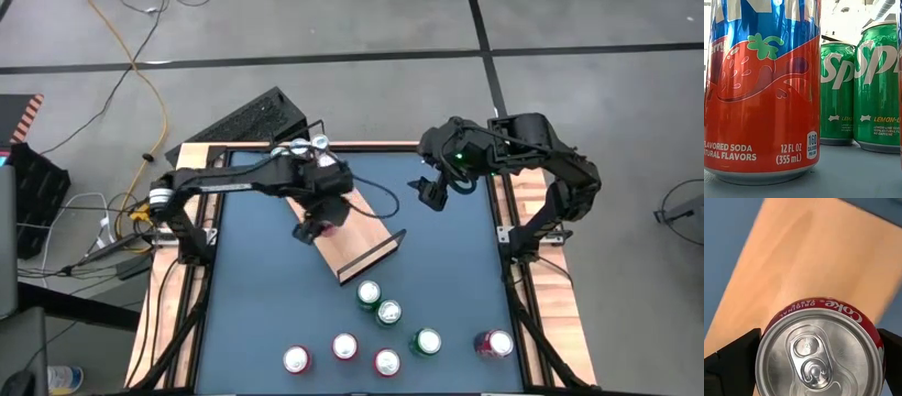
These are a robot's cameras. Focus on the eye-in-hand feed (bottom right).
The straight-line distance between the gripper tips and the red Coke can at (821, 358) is 0.8 inches.
